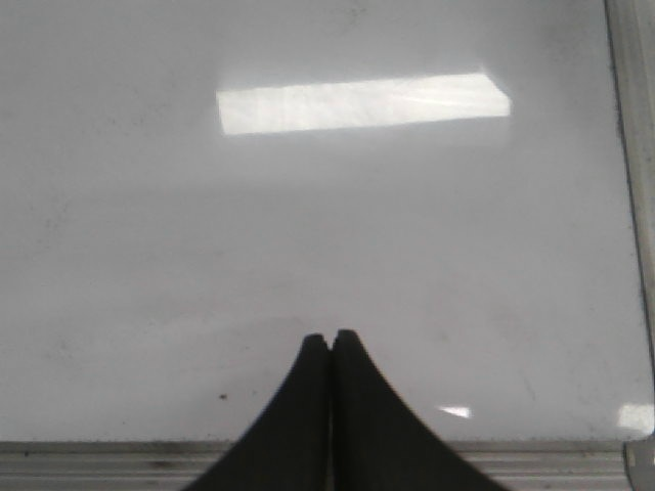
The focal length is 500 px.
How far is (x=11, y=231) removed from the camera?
0.157m

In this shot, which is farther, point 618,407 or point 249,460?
point 618,407

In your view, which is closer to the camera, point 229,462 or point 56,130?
point 229,462

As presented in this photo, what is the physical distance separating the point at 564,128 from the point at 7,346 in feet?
0.602

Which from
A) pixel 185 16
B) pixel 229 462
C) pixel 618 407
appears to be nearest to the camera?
pixel 229 462

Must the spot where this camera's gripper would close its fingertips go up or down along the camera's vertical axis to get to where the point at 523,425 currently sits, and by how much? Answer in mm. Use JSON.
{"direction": "down", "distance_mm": 22}

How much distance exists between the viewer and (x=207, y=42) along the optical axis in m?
0.166

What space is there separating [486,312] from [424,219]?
0.109 ft

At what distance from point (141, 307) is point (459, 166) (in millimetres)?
107

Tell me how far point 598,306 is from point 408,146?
74mm

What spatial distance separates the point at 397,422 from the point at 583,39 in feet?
0.476

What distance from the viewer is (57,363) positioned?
0.498ft

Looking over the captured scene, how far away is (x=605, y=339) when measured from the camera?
147mm

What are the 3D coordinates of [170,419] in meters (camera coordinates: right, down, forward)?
(-0.047, 0.054, 0.148)

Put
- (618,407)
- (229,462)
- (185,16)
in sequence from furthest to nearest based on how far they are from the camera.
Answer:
1. (185,16)
2. (618,407)
3. (229,462)

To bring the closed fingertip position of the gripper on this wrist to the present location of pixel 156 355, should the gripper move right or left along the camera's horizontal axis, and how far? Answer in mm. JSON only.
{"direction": "left", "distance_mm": 53}

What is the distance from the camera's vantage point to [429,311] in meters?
0.150

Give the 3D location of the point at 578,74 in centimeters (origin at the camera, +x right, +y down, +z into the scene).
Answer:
(7.9, -5.1, 16.1)

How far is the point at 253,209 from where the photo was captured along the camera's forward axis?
0.513ft

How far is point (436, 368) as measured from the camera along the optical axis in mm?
148

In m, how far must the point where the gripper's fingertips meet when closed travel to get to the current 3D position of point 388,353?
0.036

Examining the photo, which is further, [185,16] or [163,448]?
[185,16]

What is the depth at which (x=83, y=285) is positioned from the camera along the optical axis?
154 mm

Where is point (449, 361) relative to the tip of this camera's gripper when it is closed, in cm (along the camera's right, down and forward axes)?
(3.4, 0.5, 3.1)

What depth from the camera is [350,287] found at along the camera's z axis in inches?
6.00

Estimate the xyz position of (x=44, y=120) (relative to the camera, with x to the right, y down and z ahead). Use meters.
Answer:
(-0.092, -0.037, 0.163)

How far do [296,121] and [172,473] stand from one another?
0.111 m
